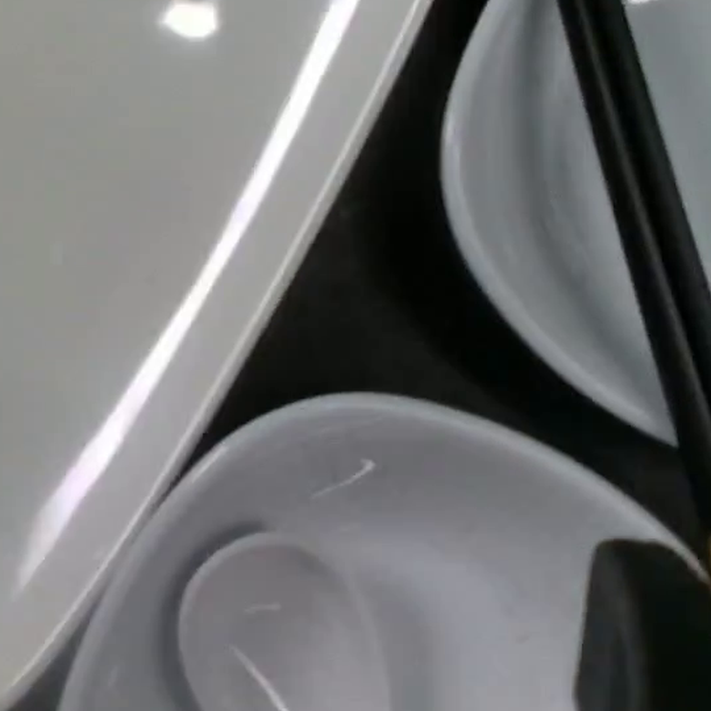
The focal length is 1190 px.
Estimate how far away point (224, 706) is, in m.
0.236
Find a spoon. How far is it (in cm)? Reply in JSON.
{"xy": [282, 660], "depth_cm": 23.9}
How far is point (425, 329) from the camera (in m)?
0.259
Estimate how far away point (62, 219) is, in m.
0.241
